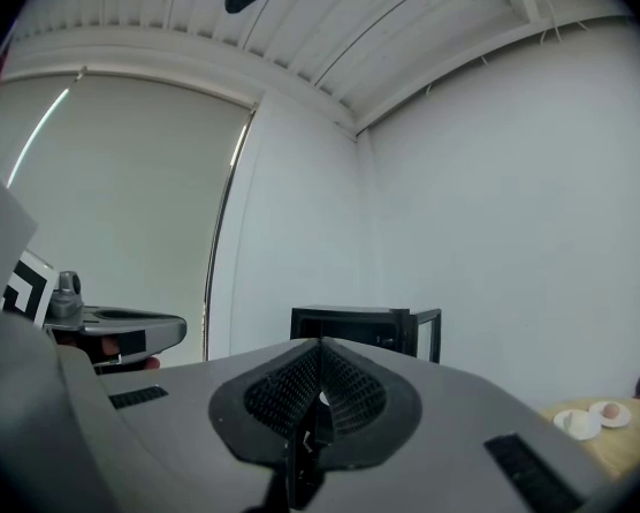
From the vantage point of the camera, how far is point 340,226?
4.505 ft

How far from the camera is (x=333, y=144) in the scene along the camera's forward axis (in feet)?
4.890

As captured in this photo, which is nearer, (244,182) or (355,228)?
(244,182)

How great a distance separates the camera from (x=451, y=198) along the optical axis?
96.4 cm

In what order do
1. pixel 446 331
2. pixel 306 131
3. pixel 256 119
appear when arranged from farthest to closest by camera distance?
pixel 306 131 > pixel 256 119 > pixel 446 331

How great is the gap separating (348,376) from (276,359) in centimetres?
3.8

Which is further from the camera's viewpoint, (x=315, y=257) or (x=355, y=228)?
(x=355, y=228)

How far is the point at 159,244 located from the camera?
816 mm

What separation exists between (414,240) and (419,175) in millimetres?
520

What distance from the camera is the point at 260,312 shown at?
92.4 cm

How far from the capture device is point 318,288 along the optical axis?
1171mm

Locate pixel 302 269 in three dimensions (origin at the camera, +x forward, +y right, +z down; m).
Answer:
(1.120, -0.116, 0.083)

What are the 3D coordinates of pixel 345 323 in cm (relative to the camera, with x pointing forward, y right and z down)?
(63.6, 9.9, 25.5)

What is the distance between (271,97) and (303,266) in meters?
1.446

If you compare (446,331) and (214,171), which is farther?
(214,171)

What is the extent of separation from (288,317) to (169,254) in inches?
32.41

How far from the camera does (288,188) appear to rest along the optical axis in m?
1.136

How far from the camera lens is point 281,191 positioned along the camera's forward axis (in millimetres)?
1103

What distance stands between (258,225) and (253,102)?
1.217 metres

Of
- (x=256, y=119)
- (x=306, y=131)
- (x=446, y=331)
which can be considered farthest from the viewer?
(x=306, y=131)

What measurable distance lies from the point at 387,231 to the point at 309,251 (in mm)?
670

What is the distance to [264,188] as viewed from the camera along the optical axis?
102.8cm

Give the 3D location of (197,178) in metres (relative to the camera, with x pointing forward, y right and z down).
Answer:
(0.968, -0.834, -0.528)
